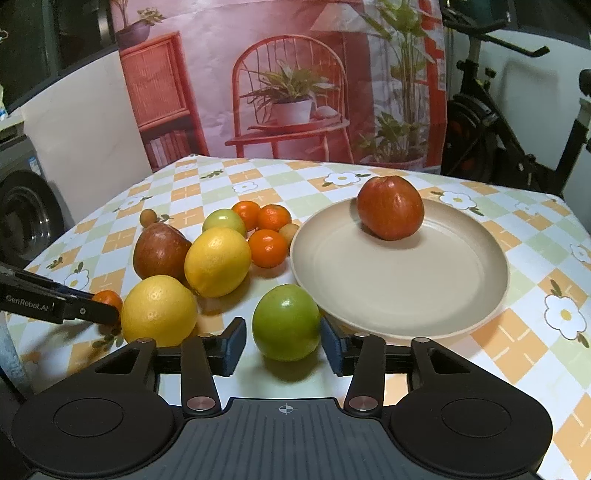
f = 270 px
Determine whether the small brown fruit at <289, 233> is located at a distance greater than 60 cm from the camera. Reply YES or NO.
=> NO
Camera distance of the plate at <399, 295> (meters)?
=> 0.205 m
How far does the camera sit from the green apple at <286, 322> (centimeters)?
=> 13.7 cm
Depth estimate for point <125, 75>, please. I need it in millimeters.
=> 630 mm
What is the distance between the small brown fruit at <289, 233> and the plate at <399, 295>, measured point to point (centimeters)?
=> 11.9 cm
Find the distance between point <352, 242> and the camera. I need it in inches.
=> 10.5 in
